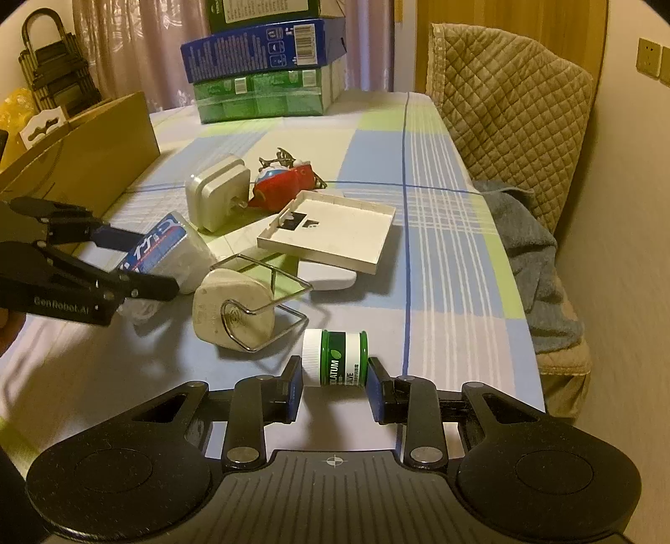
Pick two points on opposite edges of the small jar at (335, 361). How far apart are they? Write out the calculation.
Real span ≈ 2.4 cm
Edges: (335, 332), (335, 384)
Apparent span = 384 − 332 = 52 px
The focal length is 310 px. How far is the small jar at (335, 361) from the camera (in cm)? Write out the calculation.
Distance = focal length × real span ÷ apparent span = 310 × 2.4 ÷ 52 = 14.3 cm
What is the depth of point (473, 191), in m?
0.32
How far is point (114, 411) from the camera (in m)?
0.16
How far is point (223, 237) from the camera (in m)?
0.26
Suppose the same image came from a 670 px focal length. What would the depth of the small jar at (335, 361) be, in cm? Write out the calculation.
Distance = focal length × real span ÷ apparent span = 670 × 2.4 ÷ 52 = 30.9 cm
